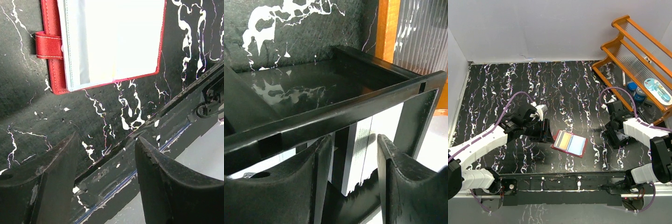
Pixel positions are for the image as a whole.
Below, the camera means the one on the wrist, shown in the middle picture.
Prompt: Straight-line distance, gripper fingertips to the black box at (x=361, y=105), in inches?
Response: Approximately 2.4 inches.

